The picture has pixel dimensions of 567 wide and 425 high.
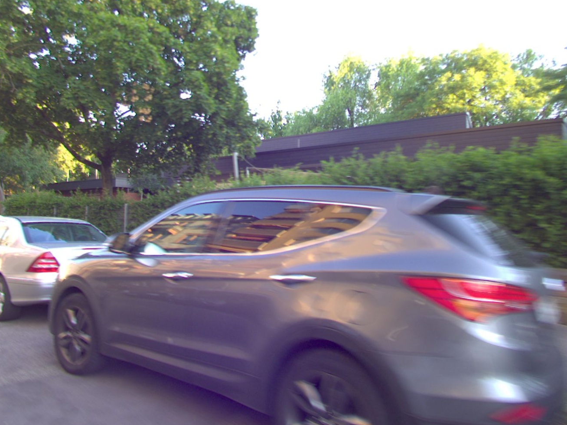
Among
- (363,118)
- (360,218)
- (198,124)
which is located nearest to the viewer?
(360,218)

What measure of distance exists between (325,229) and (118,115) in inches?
483

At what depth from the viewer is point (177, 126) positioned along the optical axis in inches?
494

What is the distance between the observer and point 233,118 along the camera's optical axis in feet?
43.6

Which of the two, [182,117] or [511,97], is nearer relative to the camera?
[182,117]

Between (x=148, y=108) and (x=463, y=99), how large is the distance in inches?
1111

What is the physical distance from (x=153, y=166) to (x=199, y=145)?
2782 millimetres

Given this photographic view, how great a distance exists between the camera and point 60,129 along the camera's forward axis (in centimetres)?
1565

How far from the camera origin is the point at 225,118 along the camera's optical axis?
1212cm

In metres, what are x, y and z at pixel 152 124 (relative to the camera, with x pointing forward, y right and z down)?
(13.06, -4.05, -2.63)

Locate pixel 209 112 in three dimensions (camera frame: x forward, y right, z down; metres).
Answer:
(11.67, -2.04, -2.67)

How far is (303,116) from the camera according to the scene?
45983 mm

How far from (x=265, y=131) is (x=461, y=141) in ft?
19.2

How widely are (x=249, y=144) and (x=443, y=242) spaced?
11.3 meters

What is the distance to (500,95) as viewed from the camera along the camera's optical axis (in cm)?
3301

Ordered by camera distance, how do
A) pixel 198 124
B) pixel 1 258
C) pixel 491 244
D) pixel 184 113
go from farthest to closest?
pixel 198 124
pixel 184 113
pixel 1 258
pixel 491 244

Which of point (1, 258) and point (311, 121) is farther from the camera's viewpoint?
point (311, 121)

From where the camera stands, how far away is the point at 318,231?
2622 millimetres

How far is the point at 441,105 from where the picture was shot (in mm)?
32259

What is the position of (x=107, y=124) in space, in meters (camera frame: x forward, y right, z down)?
(14.57, -6.08, -2.94)

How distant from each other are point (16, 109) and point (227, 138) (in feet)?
24.2

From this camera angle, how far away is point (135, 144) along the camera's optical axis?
15.0 m

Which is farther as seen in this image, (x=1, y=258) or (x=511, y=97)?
(x=511, y=97)
